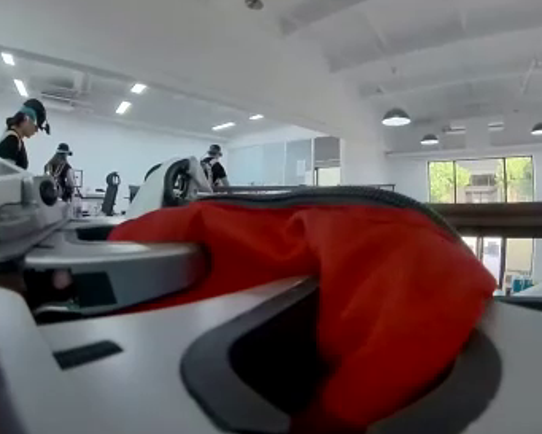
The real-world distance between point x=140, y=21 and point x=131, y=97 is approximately 12.4 ft.
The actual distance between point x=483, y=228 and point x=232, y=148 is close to 26.2 ft.
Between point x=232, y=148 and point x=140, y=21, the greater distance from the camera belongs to point x=232, y=148.
